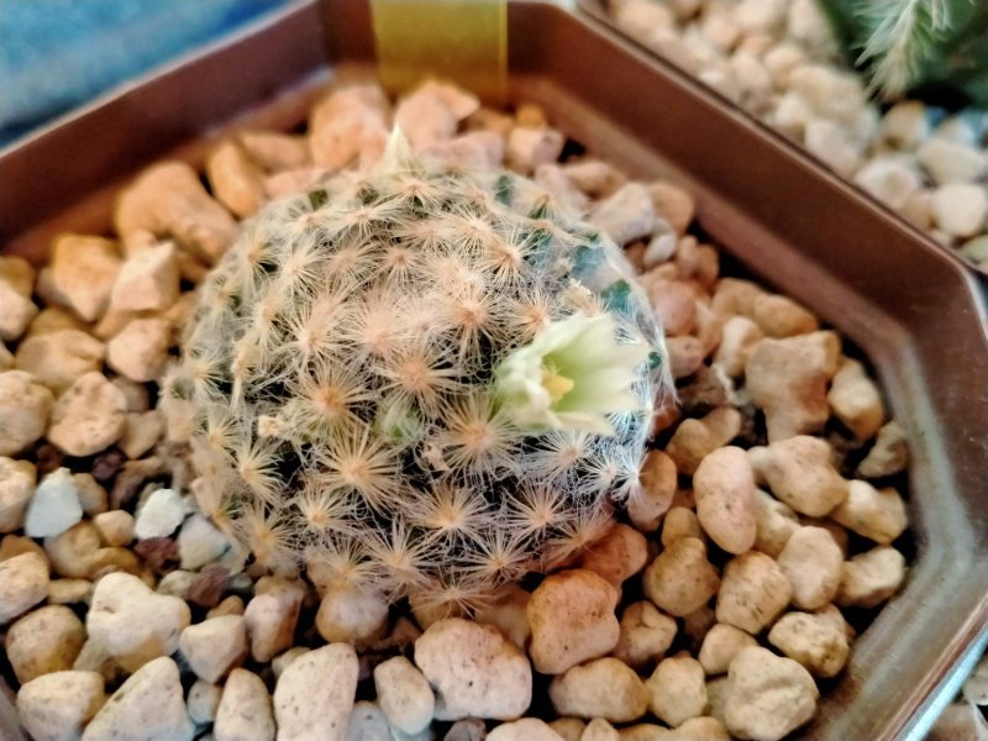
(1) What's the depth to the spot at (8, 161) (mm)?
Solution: 160 mm, roughly.
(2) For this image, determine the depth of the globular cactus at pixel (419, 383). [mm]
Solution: 126 mm.
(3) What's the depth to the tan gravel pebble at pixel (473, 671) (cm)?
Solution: Estimated at 13.6 cm.
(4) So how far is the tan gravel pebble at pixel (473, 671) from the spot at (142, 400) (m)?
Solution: The distance is about 0.051 m.
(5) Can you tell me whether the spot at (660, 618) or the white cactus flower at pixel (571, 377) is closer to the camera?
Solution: That would be the white cactus flower at pixel (571, 377).
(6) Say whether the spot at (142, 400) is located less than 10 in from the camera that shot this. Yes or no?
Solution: Yes.
